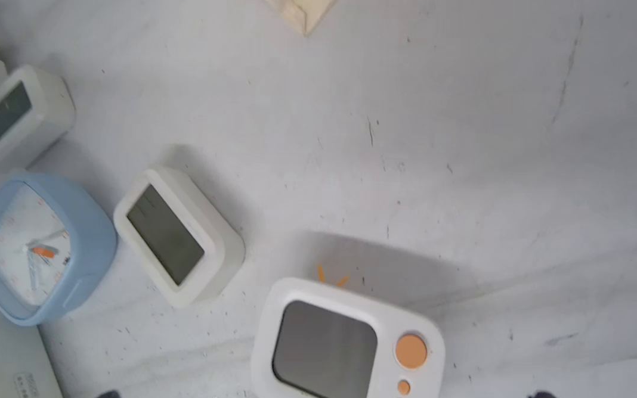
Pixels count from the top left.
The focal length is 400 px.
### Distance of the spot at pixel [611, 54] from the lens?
8.4 in

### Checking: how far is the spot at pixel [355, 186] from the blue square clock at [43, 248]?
9.1 in

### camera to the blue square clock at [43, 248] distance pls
11.7 in

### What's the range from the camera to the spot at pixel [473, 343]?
8.8 in

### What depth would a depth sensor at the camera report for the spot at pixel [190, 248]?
10.2 in

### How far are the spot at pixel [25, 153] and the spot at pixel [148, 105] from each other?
4.7 in

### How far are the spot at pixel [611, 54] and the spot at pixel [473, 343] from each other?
6.6 in

